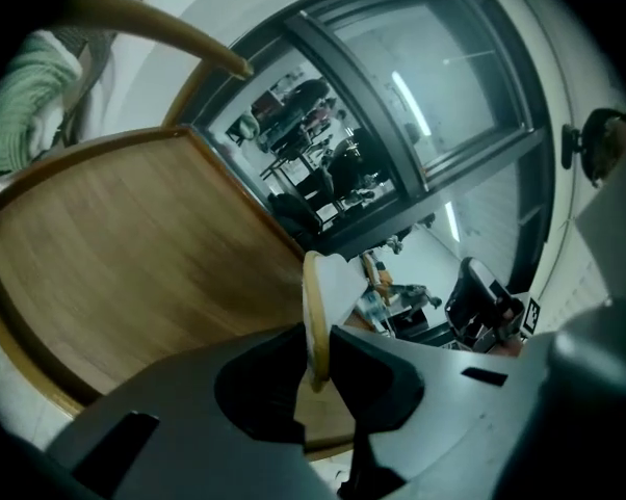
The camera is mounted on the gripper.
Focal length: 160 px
Question: How much greater is the camera distance to the spot at column 243, row 132 than to the spot at column 185, row 137?
[1] 82.9 centimeters
[2] 292.6 centimeters
[3] 192.2 centimeters
[4] 126.2 centimeters
Answer: 1

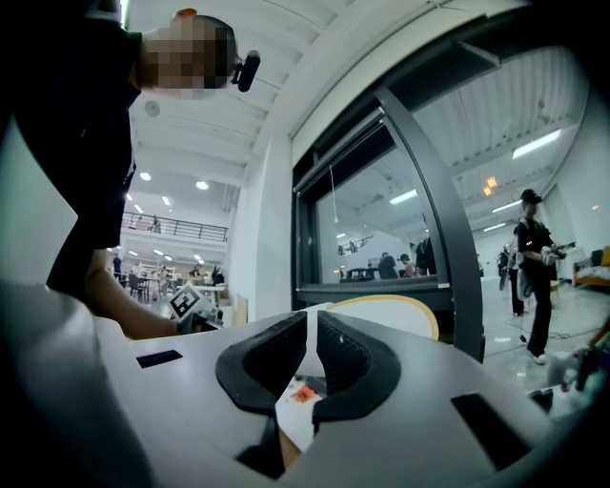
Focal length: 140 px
Question: How much greater is the camera distance to the spot at column 294, row 291 than to the spot at column 422, row 276?
[1] 254.6 centimeters
[2] 121.0 centimeters
[3] 57.5 centimeters
Answer: 3

